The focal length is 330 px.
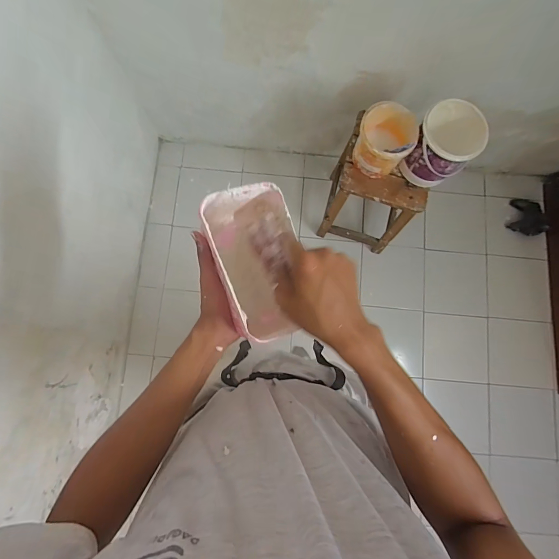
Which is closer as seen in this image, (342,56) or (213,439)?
(213,439)

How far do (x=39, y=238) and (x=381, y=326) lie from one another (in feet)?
5.750

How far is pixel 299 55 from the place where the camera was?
109.3cm

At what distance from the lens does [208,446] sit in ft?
1.148

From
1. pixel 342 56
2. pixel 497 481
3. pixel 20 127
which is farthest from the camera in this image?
pixel 497 481

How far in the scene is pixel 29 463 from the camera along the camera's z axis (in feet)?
2.959

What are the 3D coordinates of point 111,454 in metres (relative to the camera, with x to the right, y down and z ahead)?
(-0.186, 0.193, 0.368)

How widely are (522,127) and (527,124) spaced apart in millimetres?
19

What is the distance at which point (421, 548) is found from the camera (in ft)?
0.736

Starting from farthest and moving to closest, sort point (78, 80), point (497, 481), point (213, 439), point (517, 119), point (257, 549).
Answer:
point (497, 481), point (517, 119), point (78, 80), point (213, 439), point (257, 549)

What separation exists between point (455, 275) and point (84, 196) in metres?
1.594

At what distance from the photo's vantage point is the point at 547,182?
5.134 ft

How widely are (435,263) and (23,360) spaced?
1.652m

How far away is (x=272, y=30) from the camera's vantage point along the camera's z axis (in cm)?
105.1

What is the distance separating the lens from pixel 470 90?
110.0 centimetres

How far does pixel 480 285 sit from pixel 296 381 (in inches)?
56.98

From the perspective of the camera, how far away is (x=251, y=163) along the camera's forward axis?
1622 mm

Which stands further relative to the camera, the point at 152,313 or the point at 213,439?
the point at 152,313

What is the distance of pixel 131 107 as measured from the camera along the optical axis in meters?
1.305

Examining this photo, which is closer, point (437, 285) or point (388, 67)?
point (388, 67)

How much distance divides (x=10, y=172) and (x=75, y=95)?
0.344m

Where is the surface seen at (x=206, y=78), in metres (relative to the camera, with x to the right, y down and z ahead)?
(-0.275, -0.759, 1.261)

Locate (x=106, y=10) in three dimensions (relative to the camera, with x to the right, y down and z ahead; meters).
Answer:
(-0.547, -0.851, 1.057)
